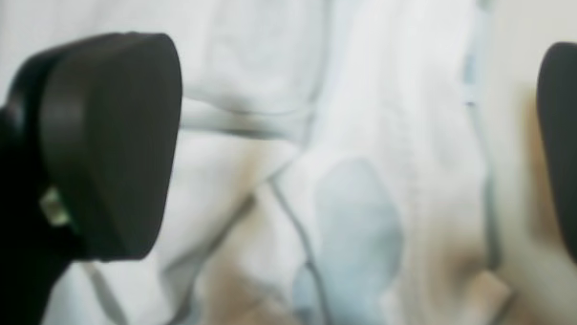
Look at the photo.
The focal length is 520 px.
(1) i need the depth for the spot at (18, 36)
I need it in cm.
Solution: 32.8 cm
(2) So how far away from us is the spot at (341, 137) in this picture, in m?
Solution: 0.186 m
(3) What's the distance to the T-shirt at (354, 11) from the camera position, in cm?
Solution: 18.4 cm
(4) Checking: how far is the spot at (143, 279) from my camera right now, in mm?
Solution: 222 mm
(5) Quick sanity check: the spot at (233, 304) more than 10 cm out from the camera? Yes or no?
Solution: Yes
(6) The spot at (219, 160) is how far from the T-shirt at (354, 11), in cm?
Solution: 7.6 cm
